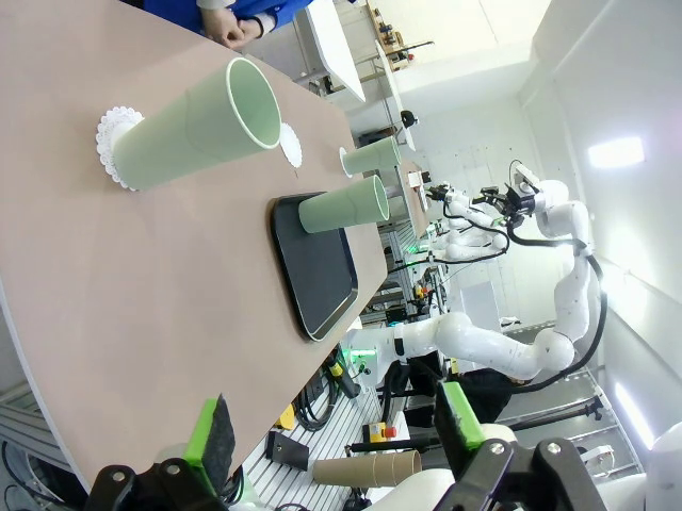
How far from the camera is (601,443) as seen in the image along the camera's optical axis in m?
2.712

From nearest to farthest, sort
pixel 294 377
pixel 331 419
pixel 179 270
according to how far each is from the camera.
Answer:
pixel 179 270, pixel 294 377, pixel 331 419

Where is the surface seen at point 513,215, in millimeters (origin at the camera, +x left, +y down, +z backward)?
(-465, -119, -961)

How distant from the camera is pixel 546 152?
14.393 ft

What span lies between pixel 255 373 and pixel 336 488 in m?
0.625

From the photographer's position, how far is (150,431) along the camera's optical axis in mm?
310

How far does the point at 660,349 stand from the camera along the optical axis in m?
2.321

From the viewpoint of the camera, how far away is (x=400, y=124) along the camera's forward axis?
160.67 inches

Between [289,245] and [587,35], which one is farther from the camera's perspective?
[587,35]

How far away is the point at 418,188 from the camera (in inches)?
110.78

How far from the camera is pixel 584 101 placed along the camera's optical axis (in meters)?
3.025

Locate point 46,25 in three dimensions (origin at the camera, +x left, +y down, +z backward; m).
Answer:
(0.288, -0.231, -0.246)

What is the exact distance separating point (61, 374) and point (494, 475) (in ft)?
1.004

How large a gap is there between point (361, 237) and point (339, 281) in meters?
0.283

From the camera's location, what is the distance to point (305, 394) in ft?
2.851

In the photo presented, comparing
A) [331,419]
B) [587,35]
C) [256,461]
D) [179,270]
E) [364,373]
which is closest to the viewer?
[179,270]

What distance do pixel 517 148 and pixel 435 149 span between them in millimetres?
1130

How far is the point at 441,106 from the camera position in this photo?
15.477ft

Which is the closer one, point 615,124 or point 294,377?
point 294,377

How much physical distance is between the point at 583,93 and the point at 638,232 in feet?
4.844

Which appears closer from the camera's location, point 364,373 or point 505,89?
point 364,373

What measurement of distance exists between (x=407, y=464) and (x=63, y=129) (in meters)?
0.860

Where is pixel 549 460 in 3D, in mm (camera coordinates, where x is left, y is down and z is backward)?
(-51, 49, -75)
